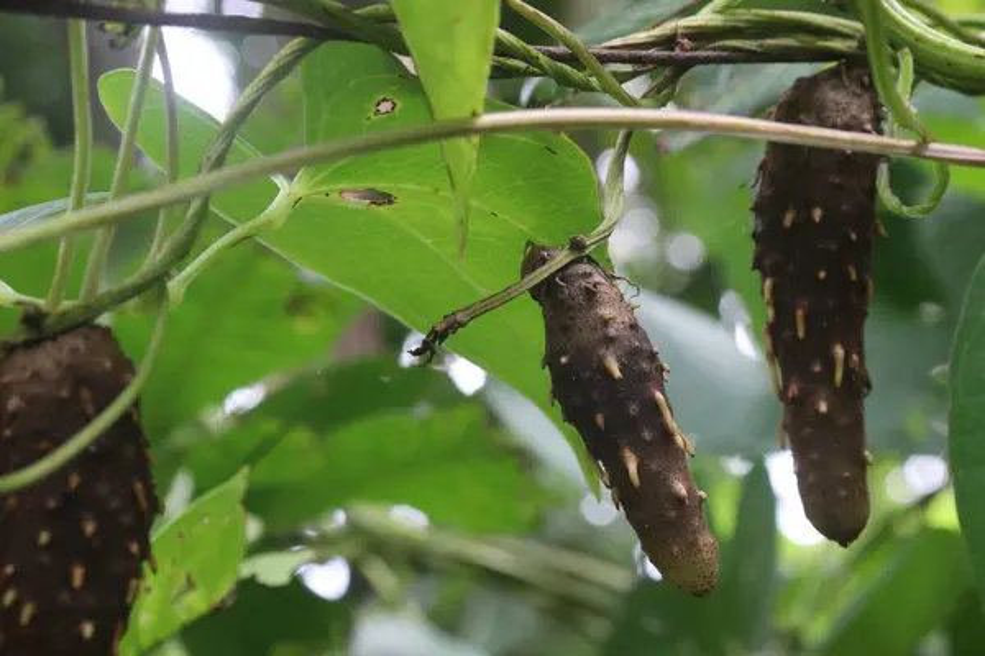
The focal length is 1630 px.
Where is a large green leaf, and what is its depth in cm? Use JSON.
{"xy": [417, 210], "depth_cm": 38.5}
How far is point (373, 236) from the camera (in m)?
0.398
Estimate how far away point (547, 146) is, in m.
0.366
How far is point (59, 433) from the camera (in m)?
0.316
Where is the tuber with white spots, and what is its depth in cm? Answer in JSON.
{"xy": [821, 291], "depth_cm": 37.5}
